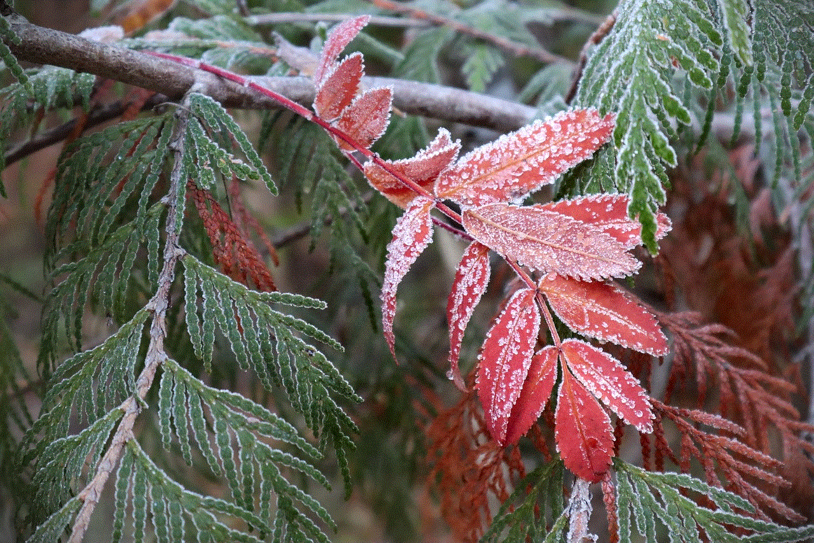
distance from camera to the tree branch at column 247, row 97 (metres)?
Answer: Roughly 0.249 meters.
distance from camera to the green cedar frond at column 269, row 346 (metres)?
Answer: Roughly 0.216 meters.
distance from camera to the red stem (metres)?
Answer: Roughly 0.228 meters.
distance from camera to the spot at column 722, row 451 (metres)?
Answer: Roughly 0.214 meters.
